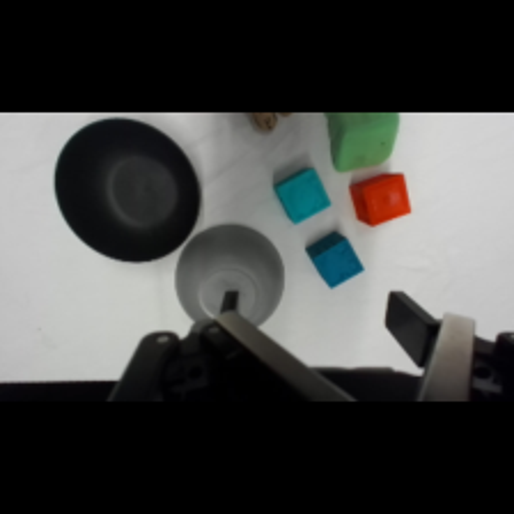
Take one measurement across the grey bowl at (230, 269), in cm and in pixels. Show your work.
Actual size ≈ 15.6 cm
Opposite edges: (178, 270), (283, 277)
Size in the image = sqrt((283 - 178)^2 + (277 - 270)^2) = 105 px
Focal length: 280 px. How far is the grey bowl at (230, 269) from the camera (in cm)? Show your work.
Depth = focal length * actual size / size in the image = 280 * 15.6 / 105 = 41.6 cm
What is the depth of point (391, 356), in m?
0.506
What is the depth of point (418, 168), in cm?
41.8
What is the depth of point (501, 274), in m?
0.475
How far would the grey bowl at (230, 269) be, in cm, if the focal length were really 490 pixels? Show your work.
Depth = focal length * actual size / size in the image = 490 * 15.6 / 105 = 72.8 cm
